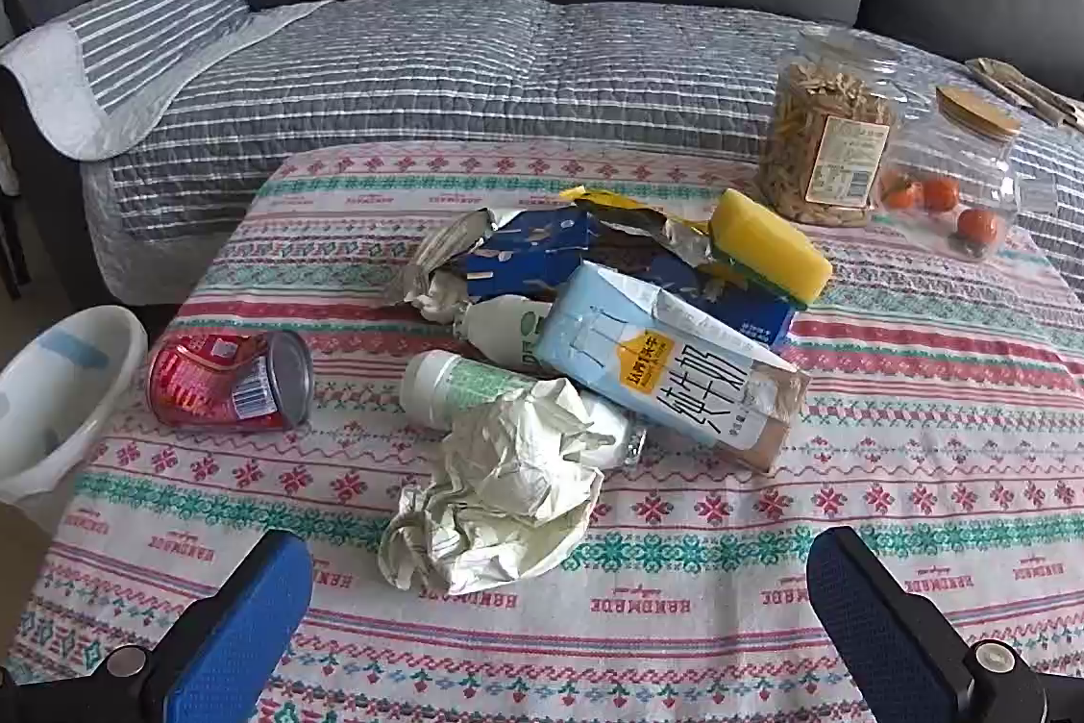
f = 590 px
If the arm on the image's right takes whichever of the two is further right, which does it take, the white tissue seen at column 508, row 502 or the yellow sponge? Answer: the yellow sponge
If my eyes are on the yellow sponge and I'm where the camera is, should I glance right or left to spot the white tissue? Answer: left
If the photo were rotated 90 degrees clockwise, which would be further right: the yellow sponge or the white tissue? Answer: the yellow sponge
